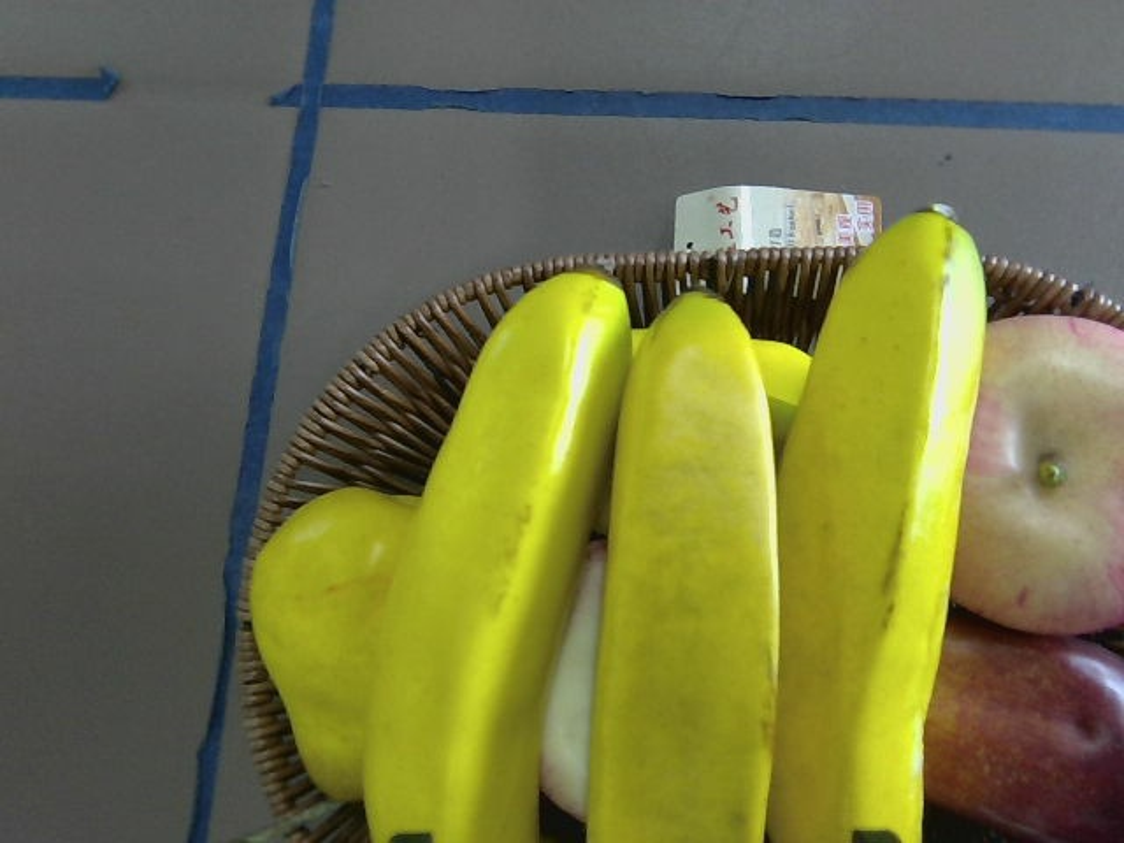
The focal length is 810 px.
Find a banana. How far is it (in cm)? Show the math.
Position in the image: (482, 592)
Edges: (405, 542), (576, 575)
Apparent size = sqrt((576 - 405)**2 + (575 - 542)**2) = 174 px
Physical size ~ 4.1 cm
Distance = focal length * physical size / apparent size = 810 * 4.1 / 174 = 19.1 cm
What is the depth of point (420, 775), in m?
0.178
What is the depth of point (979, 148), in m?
0.288
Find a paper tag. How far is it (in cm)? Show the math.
Position in the image: (720, 218)
Edges: (675, 218), (880, 218)
Apparent size = 880 - 675 = 205 px
Physical size ~ 7.2 cm
Distance = focal length * physical size / apparent size = 810 * 7.2 / 205 = 28.4 cm
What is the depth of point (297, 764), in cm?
25.5
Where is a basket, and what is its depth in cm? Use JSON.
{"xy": [373, 431], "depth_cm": 27.5}
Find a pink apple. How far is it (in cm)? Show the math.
Position in the image: (1040, 552)
Edges: (1037, 317), (1037, 631)
Apparent size = 631 - 317 = 314 px
Physical size ~ 7.9 cm
Distance = focal length * physical size / apparent size = 810 * 7.9 / 314 = 20.4 cm
